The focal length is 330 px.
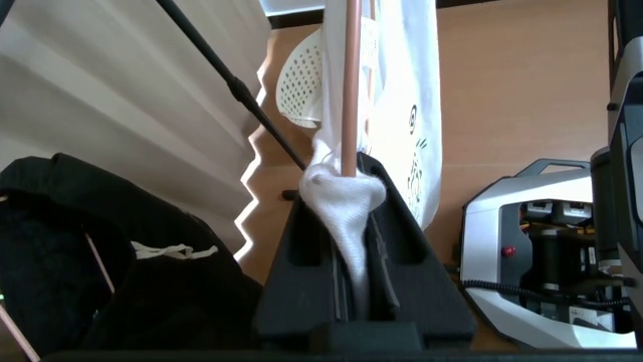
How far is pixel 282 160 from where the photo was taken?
158.4 cm

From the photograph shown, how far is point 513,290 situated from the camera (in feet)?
2.947

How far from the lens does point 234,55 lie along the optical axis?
4.494 feet

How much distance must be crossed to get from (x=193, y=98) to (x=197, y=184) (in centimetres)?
30.1

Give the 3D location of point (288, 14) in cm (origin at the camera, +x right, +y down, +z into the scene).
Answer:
(-16.4, -90.1, 177.4)

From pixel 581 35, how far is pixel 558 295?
3.470 feet

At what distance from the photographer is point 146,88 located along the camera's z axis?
89.5cm

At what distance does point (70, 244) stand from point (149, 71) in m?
0.658

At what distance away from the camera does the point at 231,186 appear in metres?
1.390

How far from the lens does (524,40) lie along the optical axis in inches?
53.93

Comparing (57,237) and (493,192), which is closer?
(57,237)

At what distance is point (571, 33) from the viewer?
4.315 feet

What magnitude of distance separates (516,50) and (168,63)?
1.355m

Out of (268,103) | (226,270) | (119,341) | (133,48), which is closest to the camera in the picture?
(119,341)

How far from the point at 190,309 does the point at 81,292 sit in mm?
128

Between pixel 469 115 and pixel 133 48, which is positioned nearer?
pixel 133 48

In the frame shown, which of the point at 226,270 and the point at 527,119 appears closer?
the point at 226,270

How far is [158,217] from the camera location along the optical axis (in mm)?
494

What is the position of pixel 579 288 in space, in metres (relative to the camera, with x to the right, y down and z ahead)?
(0.709, 0.295, 0.883)

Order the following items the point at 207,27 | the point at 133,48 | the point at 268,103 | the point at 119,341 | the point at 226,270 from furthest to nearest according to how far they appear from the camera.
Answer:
1. the point at 268,103
2. the point at 207,27
3. the point at 133,48
4. the point at 226,270
5. the point at 119,341

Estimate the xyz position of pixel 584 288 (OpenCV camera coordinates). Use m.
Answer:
(0.718, 0.293, 0.877)

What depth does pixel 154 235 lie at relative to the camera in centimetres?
46.3

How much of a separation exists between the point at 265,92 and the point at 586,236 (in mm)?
1396
